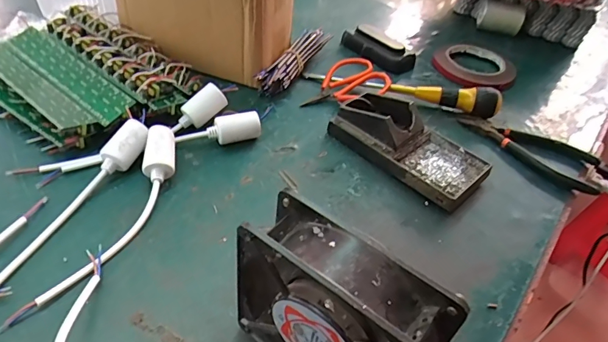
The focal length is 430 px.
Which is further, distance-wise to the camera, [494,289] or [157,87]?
[157,87]

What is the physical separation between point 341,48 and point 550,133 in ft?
0.999

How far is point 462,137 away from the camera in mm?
508

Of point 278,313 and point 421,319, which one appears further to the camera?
point 278,313

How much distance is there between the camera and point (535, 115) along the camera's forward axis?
55.4cm

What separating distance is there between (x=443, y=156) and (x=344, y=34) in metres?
0.270

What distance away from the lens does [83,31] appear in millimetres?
508

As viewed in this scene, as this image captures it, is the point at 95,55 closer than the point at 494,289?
No

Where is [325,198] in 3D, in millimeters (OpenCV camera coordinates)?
(21, 26, 416)

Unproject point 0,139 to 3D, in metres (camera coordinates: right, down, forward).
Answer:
(-0.297, -0.031, 0.423)

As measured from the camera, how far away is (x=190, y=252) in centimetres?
35.4

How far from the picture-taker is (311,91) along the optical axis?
534mm

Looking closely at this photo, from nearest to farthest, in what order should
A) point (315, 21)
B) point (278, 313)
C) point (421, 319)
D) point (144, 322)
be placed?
point (421, 319) → point (278, 313) → point (144, 322) → point (315, 21)

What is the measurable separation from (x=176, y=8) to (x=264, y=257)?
0.362 metres

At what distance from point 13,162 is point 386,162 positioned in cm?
35.9

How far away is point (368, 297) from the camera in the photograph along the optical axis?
21.0 centimetres

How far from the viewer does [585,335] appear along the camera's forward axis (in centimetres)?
119.0

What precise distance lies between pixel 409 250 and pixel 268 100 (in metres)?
0.247

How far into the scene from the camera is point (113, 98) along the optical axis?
0.434 meters

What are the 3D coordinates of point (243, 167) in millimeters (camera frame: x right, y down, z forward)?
(-61, -4, 433)

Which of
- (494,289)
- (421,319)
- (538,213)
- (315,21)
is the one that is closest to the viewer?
(421,319)

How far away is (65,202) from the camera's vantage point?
14.75 inches

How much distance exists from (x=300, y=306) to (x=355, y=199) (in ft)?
0.637
